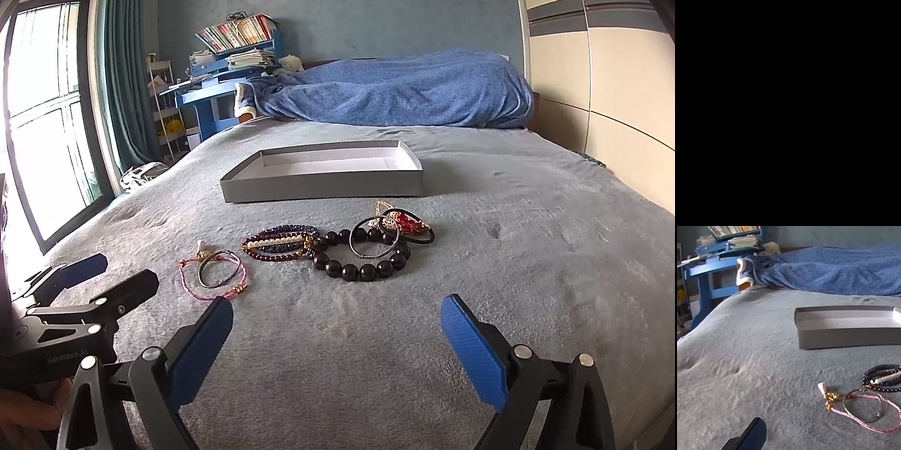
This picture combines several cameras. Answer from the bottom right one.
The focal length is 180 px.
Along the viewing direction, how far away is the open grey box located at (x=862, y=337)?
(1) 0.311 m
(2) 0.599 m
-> (1) 0.311 m
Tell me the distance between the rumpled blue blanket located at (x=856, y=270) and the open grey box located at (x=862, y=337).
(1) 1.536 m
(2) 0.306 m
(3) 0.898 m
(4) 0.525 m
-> (3) 0.898 m
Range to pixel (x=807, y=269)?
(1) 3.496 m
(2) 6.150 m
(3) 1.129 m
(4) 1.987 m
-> (3) 1.129 m
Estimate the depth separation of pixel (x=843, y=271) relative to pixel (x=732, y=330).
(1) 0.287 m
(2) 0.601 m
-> (2) 0.601 m
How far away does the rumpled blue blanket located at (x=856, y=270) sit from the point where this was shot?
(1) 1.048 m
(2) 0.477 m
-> (1) 1.048 m
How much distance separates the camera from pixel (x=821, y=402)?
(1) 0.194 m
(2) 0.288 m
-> (1) 0.194 m
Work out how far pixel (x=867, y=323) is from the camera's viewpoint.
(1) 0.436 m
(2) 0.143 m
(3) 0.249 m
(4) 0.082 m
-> (1) 0.436 m
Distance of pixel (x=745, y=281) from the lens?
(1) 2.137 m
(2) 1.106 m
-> (2) 1.106 m
